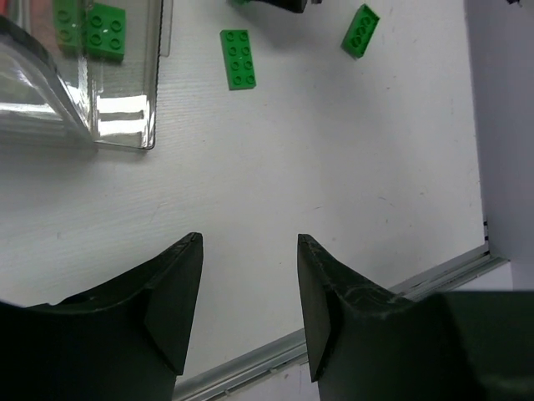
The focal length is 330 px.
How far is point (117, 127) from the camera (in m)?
0.334
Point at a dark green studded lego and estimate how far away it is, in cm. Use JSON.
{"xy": [106, 21], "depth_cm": 30.0}
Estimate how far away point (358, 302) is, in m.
0.072
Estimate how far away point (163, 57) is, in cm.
34.7
